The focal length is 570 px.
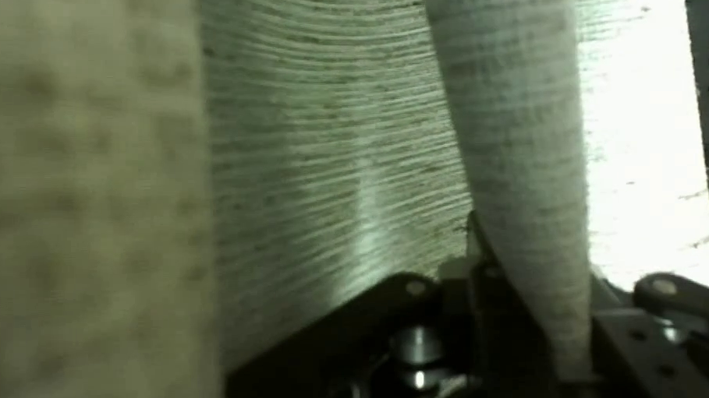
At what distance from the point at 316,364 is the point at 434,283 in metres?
0.04

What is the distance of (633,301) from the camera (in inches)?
4.67

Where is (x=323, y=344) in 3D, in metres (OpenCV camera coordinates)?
(-0.005, 0.026, 0.103)

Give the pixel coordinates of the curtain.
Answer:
[505, 71]

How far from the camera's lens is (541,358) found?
9.2 cm

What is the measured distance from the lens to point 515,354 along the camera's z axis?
3.64 inches

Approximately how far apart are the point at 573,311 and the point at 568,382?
0.02 metres

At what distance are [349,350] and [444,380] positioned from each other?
0.108ft

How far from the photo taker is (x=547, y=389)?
84 millimetres

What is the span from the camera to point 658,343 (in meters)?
0.09

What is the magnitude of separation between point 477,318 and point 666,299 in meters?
0.04

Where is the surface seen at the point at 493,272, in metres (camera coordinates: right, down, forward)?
(0.029, 0.015, 0.119)

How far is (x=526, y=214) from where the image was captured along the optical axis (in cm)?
10.3

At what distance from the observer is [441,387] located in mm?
125

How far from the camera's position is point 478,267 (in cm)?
12.2
